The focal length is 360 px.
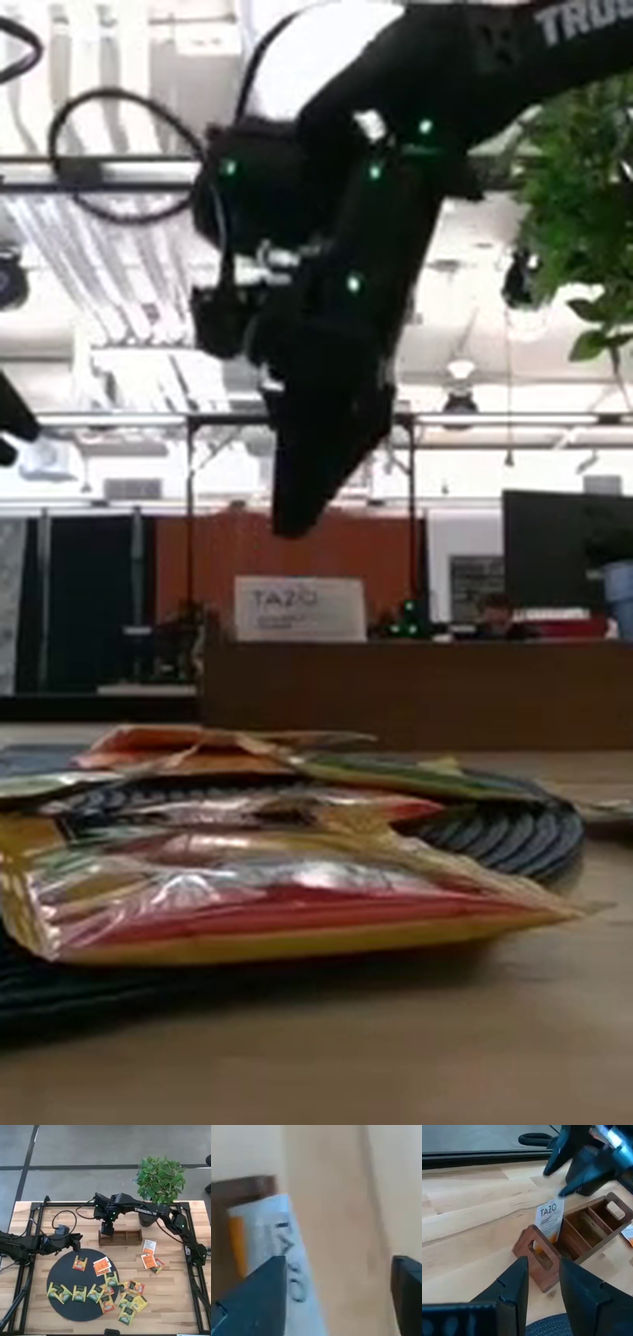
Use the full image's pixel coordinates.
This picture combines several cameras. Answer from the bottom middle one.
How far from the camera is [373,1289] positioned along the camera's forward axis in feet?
0.725

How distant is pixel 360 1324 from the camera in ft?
0.728

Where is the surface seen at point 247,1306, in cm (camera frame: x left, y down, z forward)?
(1.4, 1.5, 7.3)

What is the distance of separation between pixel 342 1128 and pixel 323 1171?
2.8 cm

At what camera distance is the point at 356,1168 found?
0.214 metres

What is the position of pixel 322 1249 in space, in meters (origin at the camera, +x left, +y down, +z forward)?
(-0.003, 0.011, 0.216)

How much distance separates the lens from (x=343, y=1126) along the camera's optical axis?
0.694 feet

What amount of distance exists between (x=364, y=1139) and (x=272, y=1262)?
0.137 metres

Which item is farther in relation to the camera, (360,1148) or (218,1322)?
(360,1148)

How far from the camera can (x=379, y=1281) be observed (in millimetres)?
221

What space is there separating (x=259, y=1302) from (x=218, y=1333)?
1.4cm

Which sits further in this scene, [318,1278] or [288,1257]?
[318,1278]

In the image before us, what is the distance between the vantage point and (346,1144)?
0.697 ft

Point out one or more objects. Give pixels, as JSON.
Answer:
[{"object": "sachet", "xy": [292, 1278]}]

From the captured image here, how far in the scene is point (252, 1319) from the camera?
68 millimetres

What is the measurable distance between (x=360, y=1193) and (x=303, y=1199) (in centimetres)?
3.4

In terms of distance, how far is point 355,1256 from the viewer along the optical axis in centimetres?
21.8

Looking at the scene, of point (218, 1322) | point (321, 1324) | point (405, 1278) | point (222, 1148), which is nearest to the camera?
point (218, 1322)
